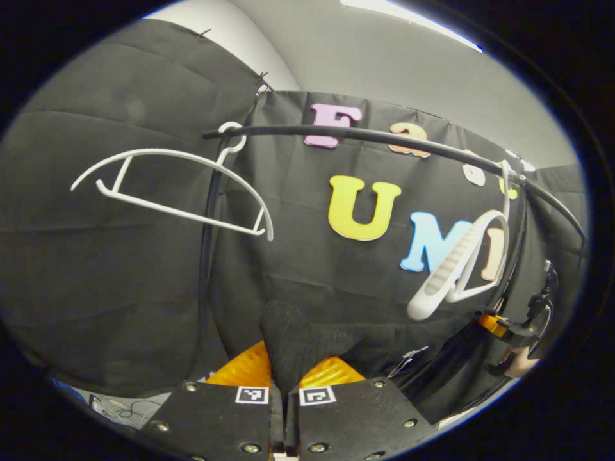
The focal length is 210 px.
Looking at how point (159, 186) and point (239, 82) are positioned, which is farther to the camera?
point (239, 82)

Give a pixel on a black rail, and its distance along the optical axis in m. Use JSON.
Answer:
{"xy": [359, 136], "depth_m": 0.249}

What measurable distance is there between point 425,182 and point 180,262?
1268 mm

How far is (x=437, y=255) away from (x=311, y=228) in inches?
24.96

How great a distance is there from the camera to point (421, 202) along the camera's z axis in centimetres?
86.2

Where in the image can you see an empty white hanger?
(173, 189)

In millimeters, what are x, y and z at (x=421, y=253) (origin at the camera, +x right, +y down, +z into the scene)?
(522, 113, 819)

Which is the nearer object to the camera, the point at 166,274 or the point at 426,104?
the point at 166,274

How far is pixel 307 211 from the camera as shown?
3.431 feet

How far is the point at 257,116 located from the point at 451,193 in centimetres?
127.5

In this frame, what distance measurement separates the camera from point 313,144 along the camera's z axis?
109.5 centimetres

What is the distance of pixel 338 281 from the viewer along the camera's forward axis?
0.94 m

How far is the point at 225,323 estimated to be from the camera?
1.01m

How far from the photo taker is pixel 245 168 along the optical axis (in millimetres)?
1111

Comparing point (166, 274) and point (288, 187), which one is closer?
point (166, 274)

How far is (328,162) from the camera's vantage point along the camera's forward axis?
1064mm

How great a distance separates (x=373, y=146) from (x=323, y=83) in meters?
2.15

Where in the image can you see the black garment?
(301, 342)

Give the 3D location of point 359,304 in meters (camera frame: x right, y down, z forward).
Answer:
(0.256, 0.393, 0.892)

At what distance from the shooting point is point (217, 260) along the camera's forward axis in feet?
3.61
